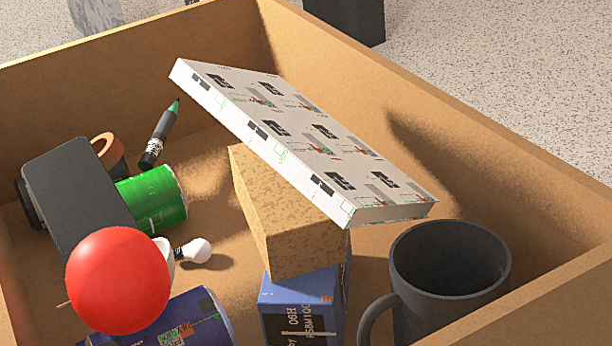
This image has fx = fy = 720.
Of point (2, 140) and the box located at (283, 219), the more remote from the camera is point (2, 140).
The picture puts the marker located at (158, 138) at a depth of 0.810 m.
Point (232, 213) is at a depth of 0.795 m.
